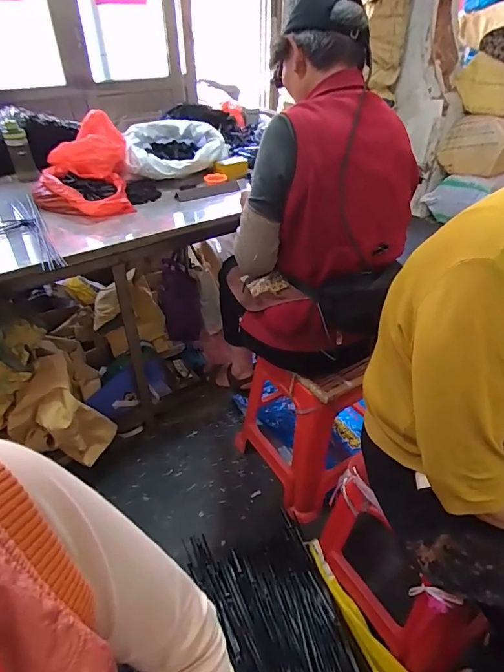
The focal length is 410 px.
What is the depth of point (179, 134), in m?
1.417
